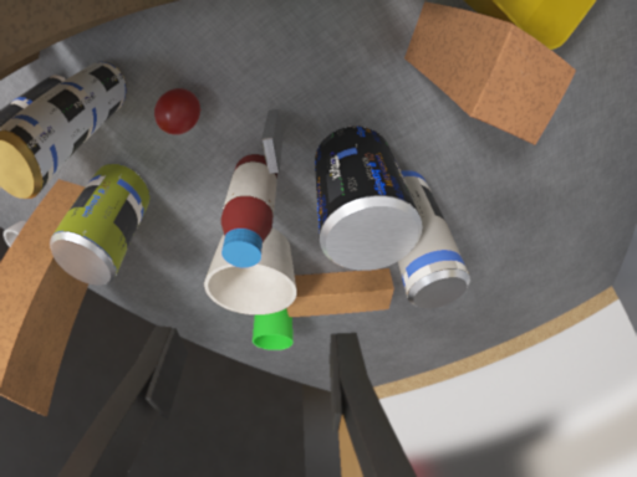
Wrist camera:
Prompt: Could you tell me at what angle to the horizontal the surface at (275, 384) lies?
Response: 90°

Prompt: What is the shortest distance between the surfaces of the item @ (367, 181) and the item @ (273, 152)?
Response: 32 mm

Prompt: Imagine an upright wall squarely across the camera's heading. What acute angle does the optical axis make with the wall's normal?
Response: 43°

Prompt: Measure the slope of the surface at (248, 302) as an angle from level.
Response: 84°

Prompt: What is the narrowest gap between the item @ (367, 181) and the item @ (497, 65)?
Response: 71 mm

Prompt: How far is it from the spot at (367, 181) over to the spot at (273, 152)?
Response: 73 mm

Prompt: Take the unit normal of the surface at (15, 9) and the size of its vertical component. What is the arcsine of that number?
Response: 0°

